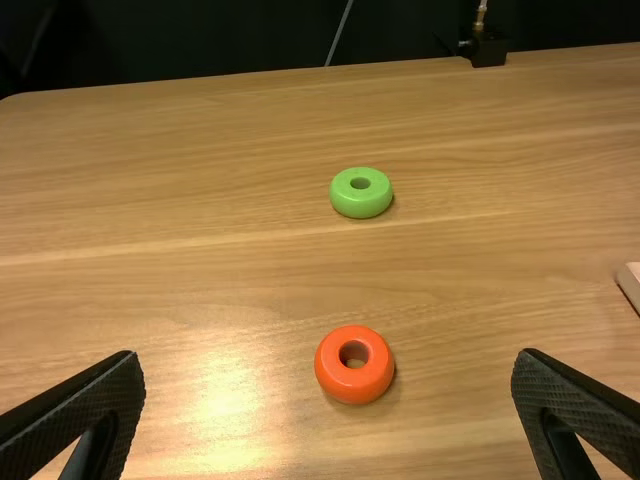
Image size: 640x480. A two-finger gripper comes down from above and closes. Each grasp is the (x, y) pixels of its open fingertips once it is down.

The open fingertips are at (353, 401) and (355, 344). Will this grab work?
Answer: No

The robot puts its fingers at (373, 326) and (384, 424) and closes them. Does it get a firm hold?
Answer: Yes

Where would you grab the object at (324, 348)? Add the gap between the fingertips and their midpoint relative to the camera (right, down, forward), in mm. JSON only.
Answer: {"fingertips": [[296, 368], [411, 373]], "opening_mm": 64, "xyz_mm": [17, 74, 218]}

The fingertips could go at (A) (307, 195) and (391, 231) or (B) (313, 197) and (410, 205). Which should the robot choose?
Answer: B

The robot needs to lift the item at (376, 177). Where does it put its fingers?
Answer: [[317, 198], [404, 199]]

